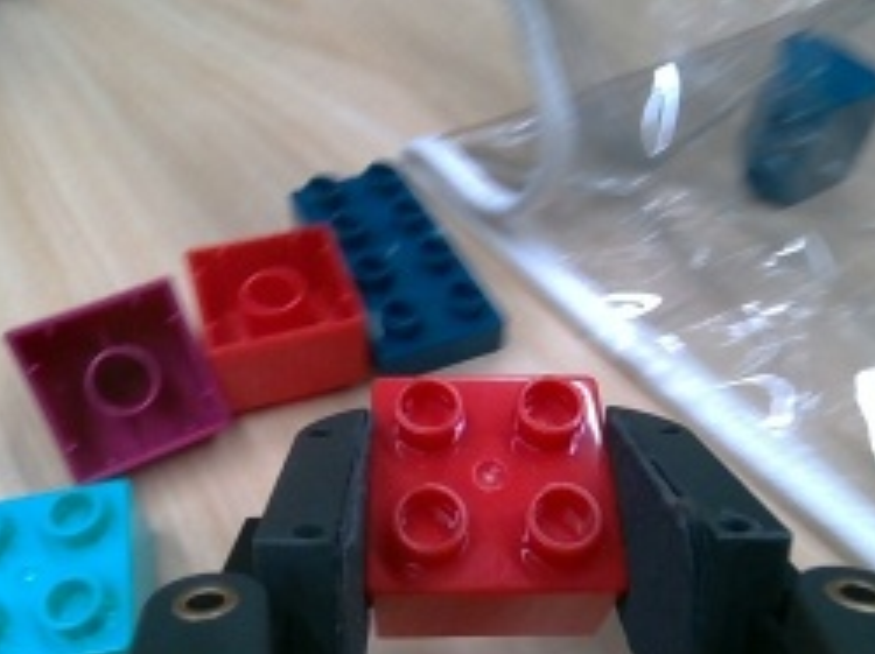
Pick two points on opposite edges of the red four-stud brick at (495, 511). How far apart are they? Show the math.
Actual span ≈ 3.5 cm
Endpoints: (495, 379), (495, 634)
Span in pixels = 634 − 379 = 255 px
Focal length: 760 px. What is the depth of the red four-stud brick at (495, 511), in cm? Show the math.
Depth = focal length × actual span / span in pixels = 760 × 3.5 / 255 = 10.4 cm
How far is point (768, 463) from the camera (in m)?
0.159
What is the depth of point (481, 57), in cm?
26.1
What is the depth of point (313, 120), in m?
0.235
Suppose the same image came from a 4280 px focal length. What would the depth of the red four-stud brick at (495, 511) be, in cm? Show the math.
Depth = focal length × actual span / span in pixels = 4280 × 3.5 / 255 = 58.7 cm
